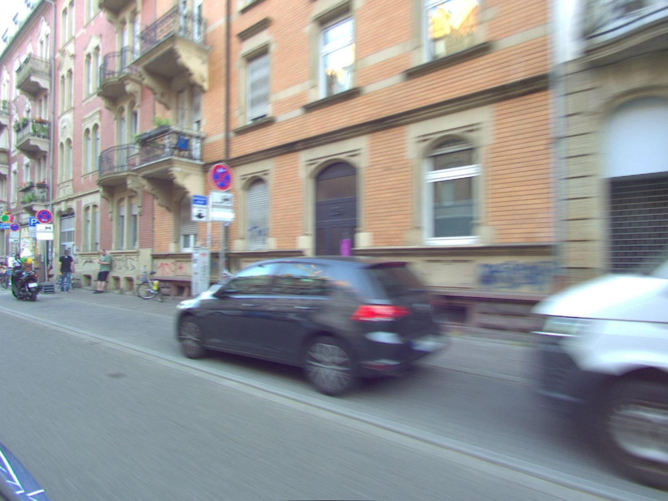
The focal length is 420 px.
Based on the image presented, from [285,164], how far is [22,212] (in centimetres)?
2452

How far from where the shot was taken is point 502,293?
6.89 m

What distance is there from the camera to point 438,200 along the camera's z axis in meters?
8.40

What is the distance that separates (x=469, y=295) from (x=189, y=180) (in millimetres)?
8880

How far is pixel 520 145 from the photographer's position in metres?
6.83

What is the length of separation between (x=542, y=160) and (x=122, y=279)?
49.9ft

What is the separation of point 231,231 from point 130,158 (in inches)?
281

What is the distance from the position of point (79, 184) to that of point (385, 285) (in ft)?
68.0

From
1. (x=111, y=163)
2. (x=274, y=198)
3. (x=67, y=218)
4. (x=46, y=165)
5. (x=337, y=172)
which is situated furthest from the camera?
(x=46, y=165)

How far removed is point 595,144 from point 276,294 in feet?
16.6

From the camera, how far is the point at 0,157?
96.4ft

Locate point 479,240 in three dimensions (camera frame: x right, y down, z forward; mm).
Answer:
(2624, -179, 7487)

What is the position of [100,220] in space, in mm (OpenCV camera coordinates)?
(-10307, -1280, 18350)

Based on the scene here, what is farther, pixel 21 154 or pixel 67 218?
pixel 21 154

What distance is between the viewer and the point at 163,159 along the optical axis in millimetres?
13965

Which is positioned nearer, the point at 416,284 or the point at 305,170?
the point at 416,284

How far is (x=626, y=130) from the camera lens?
611 cm

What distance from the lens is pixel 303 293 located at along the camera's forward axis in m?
4.60

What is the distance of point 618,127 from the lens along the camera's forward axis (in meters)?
6.20

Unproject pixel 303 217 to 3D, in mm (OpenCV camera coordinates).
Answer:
(-729, -773, 10062)

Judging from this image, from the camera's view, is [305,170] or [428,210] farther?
[305,170]

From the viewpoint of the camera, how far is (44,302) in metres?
14.5

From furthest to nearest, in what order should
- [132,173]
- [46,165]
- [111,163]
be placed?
[46,165]
[111,163]
[132,173]
